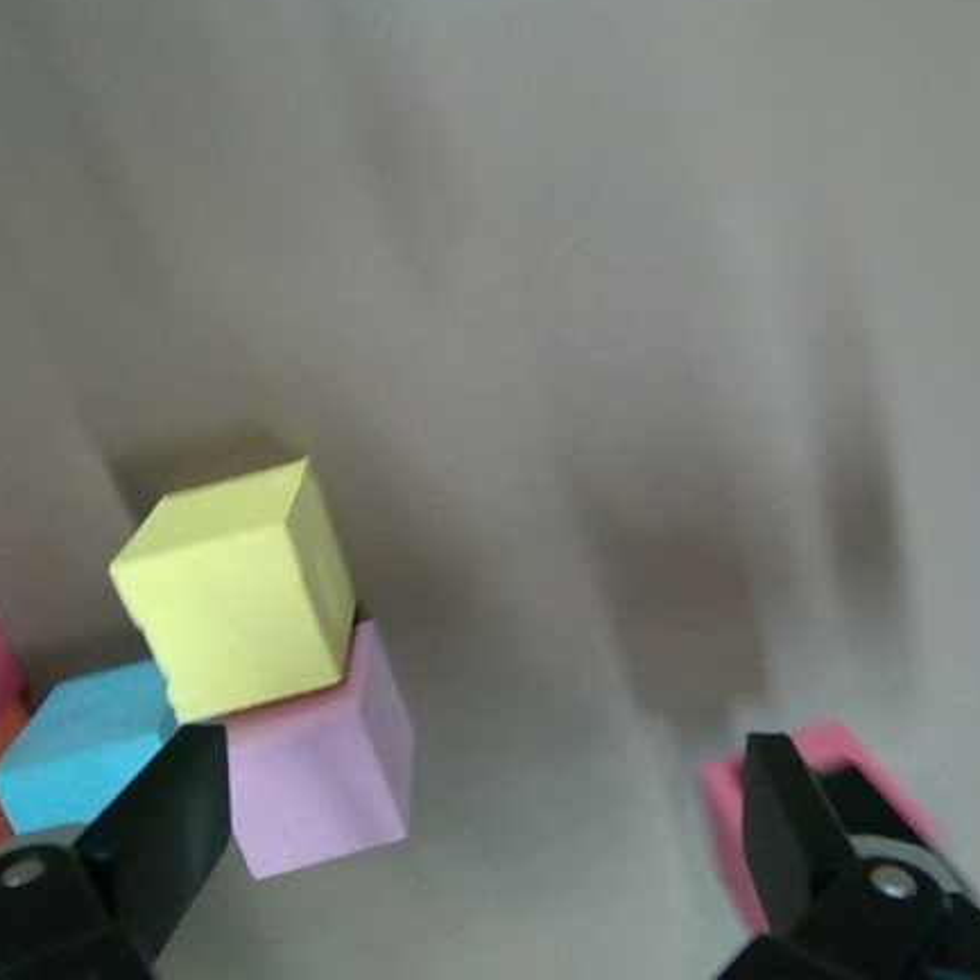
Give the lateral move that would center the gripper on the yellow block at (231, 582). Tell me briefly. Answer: From here, 0.093 m left.
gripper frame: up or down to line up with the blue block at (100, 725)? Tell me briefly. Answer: Move the gripper down.
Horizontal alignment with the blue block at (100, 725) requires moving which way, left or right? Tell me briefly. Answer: Should be left.
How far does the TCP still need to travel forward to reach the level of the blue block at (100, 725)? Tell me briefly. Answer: Something like 0.152 m.
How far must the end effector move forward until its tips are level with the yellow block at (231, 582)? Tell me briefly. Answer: 0.125 m more.
